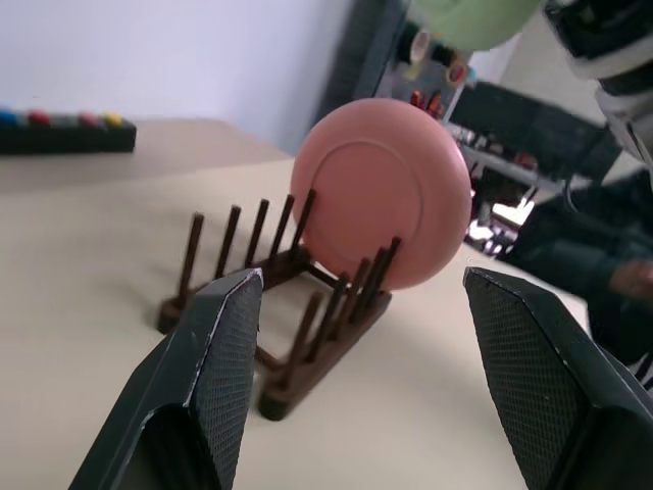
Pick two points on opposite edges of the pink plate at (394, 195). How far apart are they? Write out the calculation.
Real size ≈ 17.5 cm
Edge pixels: (295, 166), (469, 217)
Size in the image = √((469 − 295)² + (217 − 166)²) = 181 px
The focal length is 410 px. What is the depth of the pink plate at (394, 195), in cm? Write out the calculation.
Depth = focal length × real size / size in the image = 410 × 17.5 / 181 = 39.6 cm
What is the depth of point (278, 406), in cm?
26.4
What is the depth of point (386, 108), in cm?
35.4
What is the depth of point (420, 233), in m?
0.361
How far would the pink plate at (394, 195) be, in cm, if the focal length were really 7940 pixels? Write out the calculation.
Depth = focal length × real size / size in the image = 7940 × 17.5 / 181 = 767.7 cm
